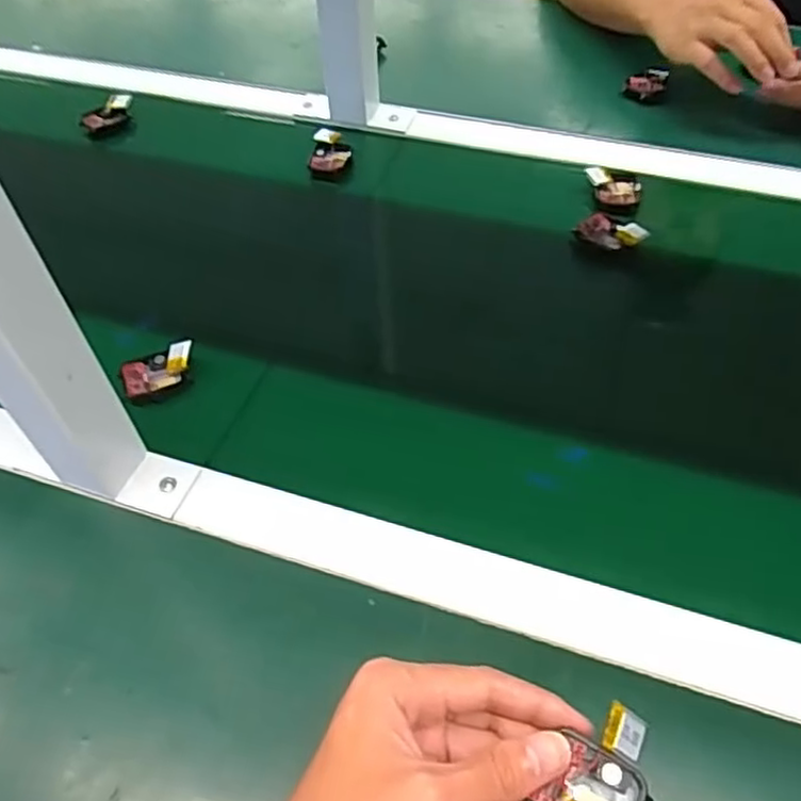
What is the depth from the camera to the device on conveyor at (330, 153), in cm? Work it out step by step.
Opposite edges: (329, 128), (329, 180)
Real size across the view ≈ 4.8 cm
Apparent size = 180 − 128 = 52 px
Focal length ≈ 710 px
Depth = focal length × real size ÷ apparent size = 710 × 4.8 ÷ 52 = 65.5 cm
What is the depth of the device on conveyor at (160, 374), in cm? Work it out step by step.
Opposite edges: (120, 378), (192, 349)
Real size across the view ≈ 5.4 cm
Apparent size = √((192 − 120)² + (378 − 349)²) = 78 px
Depth = focal length × real size ÷ apparent size = 710 × 5.4 ÷ 78 = 49.2 cm
